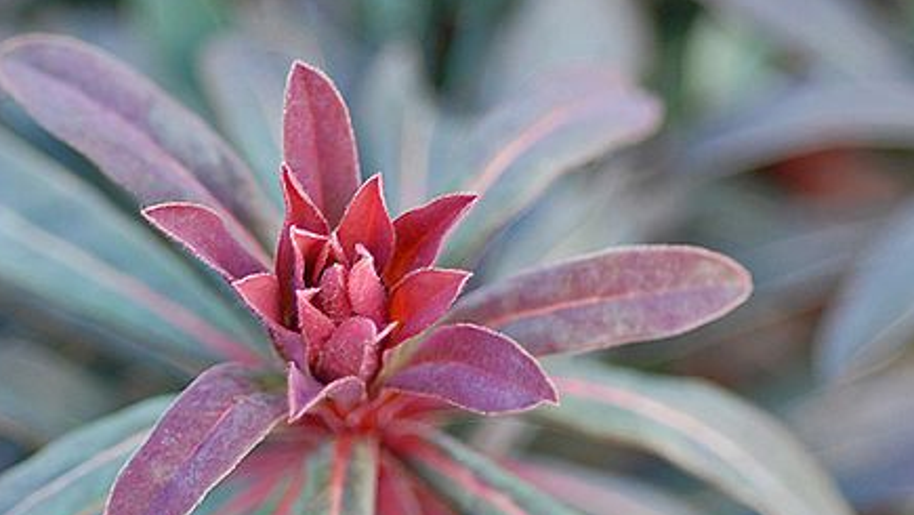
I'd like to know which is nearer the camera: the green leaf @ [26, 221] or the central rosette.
central rosette
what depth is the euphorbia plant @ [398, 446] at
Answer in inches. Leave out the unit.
9.2
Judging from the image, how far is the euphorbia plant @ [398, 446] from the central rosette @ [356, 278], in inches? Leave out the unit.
1.1
